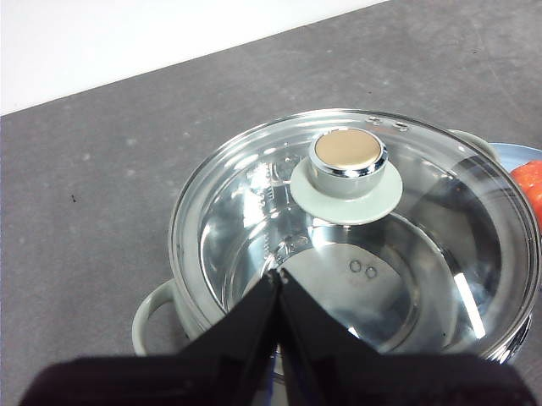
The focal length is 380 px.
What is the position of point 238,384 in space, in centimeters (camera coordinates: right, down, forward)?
(-0.7, 3.2, 6.9)

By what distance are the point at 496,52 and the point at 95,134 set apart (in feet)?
2.30

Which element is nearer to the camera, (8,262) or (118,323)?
(118,323)

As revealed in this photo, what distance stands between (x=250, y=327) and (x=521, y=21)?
94.1 centimetres

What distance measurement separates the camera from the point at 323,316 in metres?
0.10

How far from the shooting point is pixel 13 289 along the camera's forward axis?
1.336 ft

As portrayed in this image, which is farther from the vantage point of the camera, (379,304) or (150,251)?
(150,251)

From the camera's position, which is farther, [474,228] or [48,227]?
[48,227]

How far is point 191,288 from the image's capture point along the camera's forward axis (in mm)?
241

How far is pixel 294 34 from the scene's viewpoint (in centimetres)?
80.7

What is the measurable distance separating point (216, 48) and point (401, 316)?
2.108ft

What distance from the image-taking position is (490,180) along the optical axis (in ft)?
0.93

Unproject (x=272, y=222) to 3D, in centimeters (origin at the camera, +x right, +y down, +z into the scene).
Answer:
(-0.5, 1.7, 34.9)

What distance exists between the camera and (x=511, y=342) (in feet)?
0.69

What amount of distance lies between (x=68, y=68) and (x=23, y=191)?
0.848 feet

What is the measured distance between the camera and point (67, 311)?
38.5 cm

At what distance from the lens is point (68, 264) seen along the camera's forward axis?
42.6 centimetres
